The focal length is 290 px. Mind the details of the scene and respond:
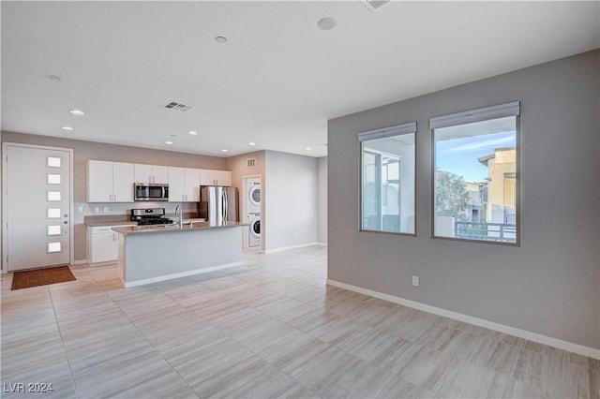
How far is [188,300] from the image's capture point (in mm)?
3916

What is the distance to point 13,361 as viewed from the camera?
2436mm

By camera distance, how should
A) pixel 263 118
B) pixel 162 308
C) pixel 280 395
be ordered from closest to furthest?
1. pixel 280 395
2. pixel 162 308
3. pixel 263 118

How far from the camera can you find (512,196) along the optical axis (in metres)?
2.92

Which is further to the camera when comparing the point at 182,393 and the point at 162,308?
the point at 162,308

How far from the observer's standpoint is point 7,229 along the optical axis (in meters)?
5.30

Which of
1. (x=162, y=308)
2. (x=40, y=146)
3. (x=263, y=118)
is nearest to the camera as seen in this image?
(x=162, y=308)

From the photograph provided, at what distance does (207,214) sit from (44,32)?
547 centimetres

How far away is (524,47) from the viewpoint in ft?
8.02

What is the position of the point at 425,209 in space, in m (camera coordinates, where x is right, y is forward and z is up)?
(1.50, 3.52, -0.12)

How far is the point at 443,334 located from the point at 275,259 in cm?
408

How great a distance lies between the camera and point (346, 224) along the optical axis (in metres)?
4.38

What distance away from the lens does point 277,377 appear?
221 centimetres

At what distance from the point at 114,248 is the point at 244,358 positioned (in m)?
4.83

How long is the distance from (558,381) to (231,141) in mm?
5908

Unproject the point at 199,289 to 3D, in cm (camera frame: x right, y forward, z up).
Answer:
(-150, 436, -134)

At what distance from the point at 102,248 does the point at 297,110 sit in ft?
15.7

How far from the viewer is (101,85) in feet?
10.6

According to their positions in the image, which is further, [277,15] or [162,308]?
[162,308]

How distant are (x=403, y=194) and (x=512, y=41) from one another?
191cm

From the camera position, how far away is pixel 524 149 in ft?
9.23

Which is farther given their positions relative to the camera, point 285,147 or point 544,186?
point 285,147

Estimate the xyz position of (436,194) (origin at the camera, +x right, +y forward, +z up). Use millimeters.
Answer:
(1611, 3465, 61)
